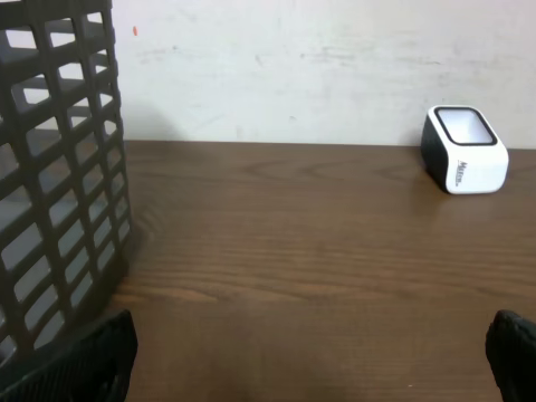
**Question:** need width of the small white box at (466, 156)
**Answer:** 114 millimeters wide.

